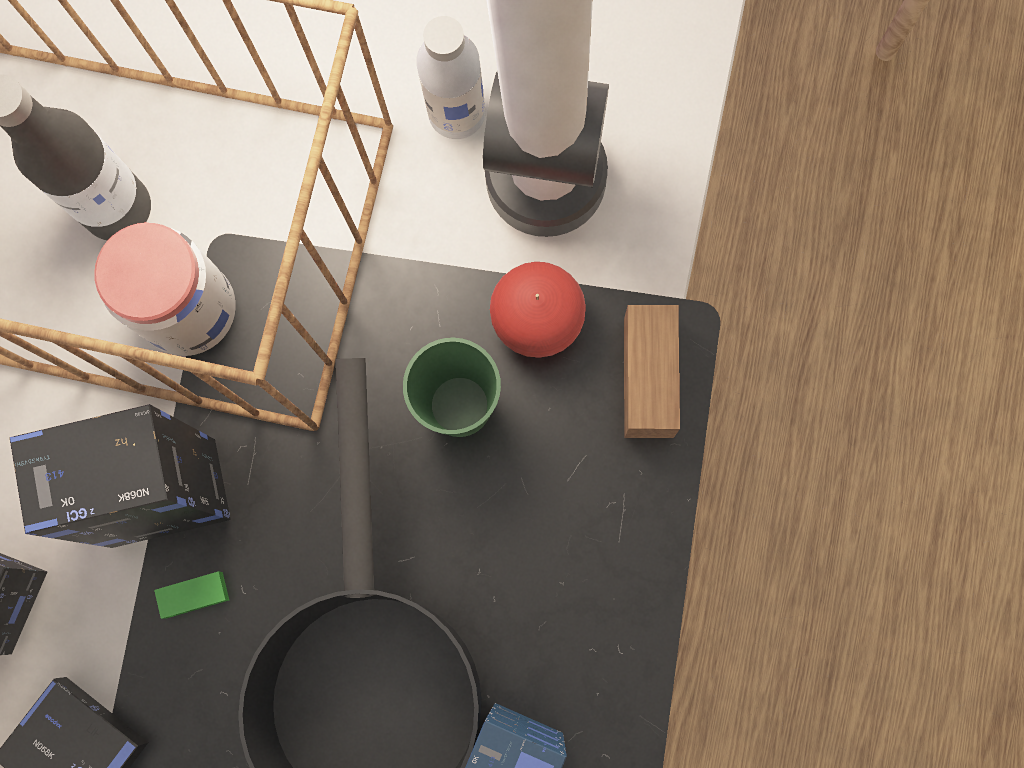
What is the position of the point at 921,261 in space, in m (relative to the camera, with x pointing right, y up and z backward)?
(0.555, 0.166, -1.718)

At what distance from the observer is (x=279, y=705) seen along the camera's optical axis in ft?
3.23

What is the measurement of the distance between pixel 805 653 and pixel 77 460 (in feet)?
3.50

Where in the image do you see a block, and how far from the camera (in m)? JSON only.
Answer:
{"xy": [651, 371], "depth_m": 0.978}

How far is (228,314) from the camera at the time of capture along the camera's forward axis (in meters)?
1.02

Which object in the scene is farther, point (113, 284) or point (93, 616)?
point (93, 616)

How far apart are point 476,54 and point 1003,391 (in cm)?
101.9

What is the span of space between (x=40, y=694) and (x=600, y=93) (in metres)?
0.63

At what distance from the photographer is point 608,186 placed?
1059 mm

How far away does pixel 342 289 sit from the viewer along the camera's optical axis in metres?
1.05

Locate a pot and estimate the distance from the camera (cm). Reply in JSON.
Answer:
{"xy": [359, 653], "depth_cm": 99.1}

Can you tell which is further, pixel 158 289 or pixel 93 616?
pixel 93 616

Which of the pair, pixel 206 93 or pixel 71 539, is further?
pixel 206 93

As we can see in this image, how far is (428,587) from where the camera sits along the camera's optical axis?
1003 mm

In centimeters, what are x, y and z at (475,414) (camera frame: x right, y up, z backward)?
(-2.9, -2.5, -102.3)

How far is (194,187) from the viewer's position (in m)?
1.07

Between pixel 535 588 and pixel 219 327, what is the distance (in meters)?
0.33

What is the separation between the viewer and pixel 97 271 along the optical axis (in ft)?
3.06

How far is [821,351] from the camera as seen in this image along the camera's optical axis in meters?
1.70
